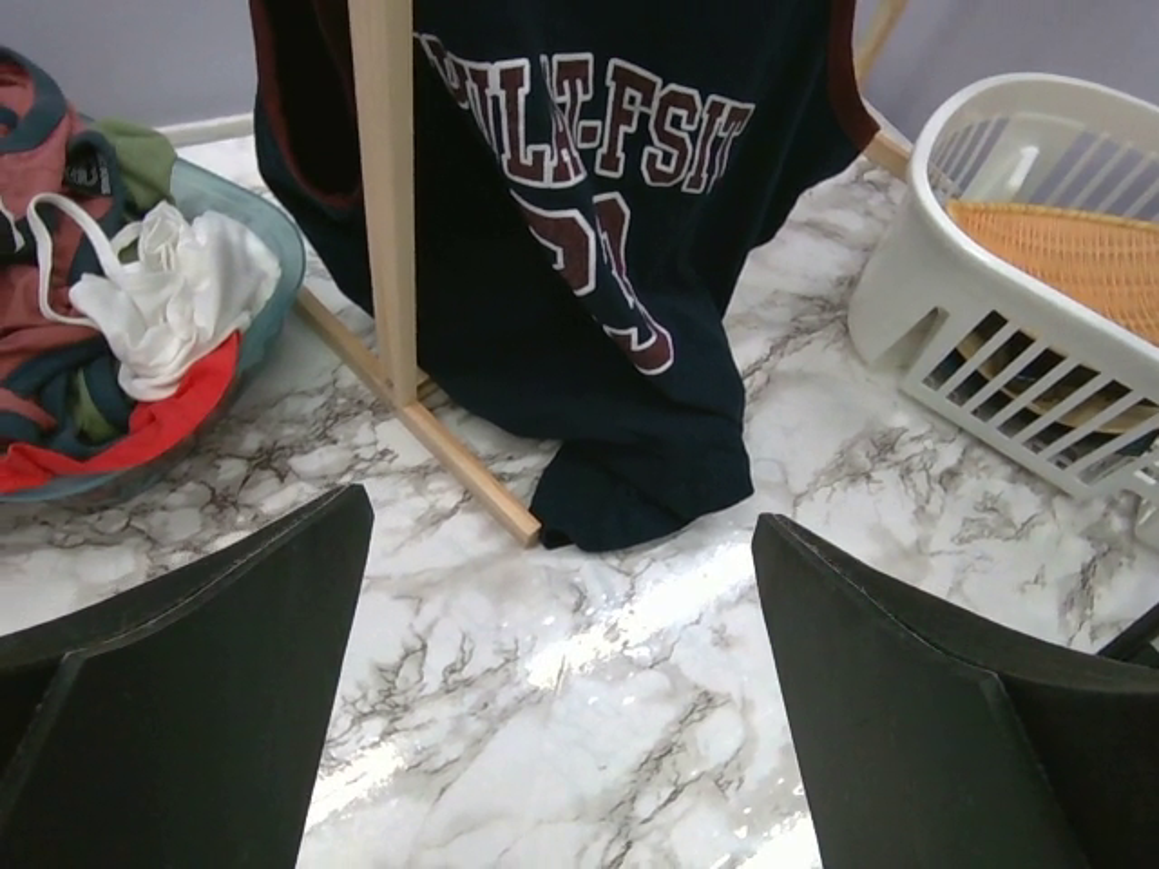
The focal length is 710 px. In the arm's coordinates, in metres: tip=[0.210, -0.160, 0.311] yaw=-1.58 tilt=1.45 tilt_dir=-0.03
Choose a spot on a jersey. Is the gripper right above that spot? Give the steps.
Jersey: pixel (613, 145)
Where the gripper would land: (477, 759)
Gap right in the image ≈ 0.038 m
Gap up in the image ≈ 0.267 m
Image right, in the arm's axes = (cos(yaw), sin(yaw)) = (cos(-1.58), sin(-1.58)) = (-0.009, -1.000)
Image up, in the arm's axes = (-sin(yaw), cos(yaw)) = (1.000, -0.009)
Move = gap right × image right + gap up × image up = 0.038 × (-0.009, -1.000) + 0.267 × (1.000, -0.009) = (0.267, -0.040) m
Goal = tip + move = (0.210, -0.160) + (0.267, -0.040) = (0.477, -0.200) m
Distance to move = √(0.267² + (-0.040)²) = 0.270 m
Lined up (within 0.02 m)? 0.270 ≥ 0.02, so no
